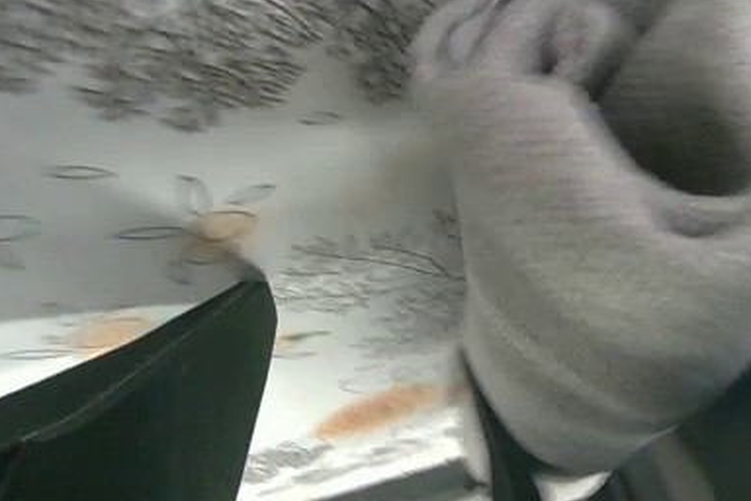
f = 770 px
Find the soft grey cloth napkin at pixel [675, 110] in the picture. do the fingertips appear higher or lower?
In the picture, the fingertips appear lower than the soft grey cloth napkin at pixel [675, 110].
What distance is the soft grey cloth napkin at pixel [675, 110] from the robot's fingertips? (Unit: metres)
The soft grey cloth napkin at pixel [675, 110] is 0.063m away.
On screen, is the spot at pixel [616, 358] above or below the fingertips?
The spot at pixel [616, 358] appears below the fingertips in the image.
